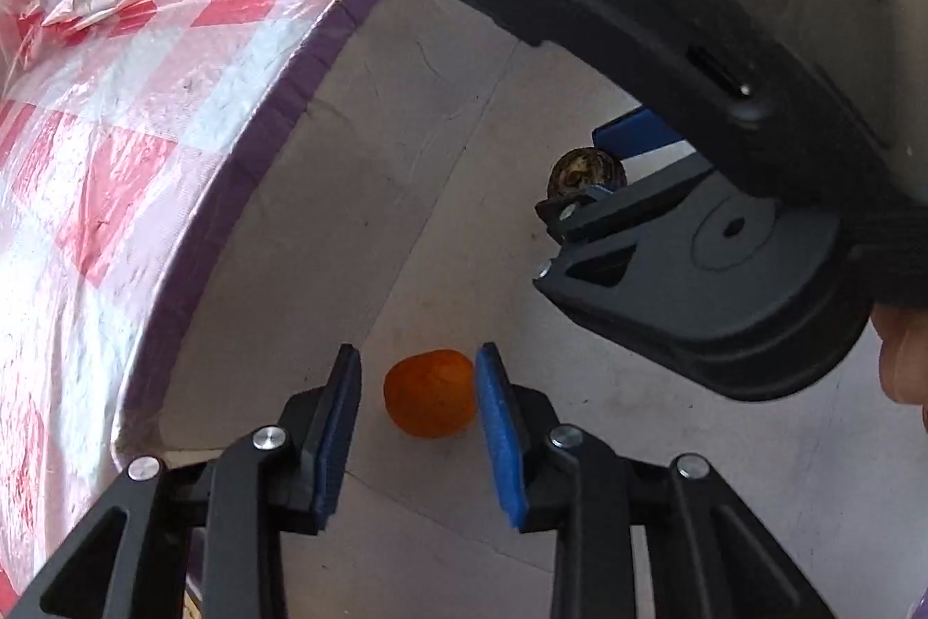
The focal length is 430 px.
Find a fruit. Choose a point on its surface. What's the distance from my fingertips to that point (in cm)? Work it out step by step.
Where the fingertips would meet: pixel (418, 364), depth ≈ 13.1 cm
Fruit: pixel (427, 389), depth ≈ 15.6 cm
Ahead = object depth − fingertip depth = 15.6 − 13.1 = 2.5 cm
Right of the fingertips ≈ 0.3 cm
Down from the fingertips ≈ 1.7 cm
Straight-line distance = √(ahead² + right² + down²) = √(2.5² + 0.3² + 1.7²) = 3.0 cm
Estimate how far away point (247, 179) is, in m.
0.110
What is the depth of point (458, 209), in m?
0.211
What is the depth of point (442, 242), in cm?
20.6
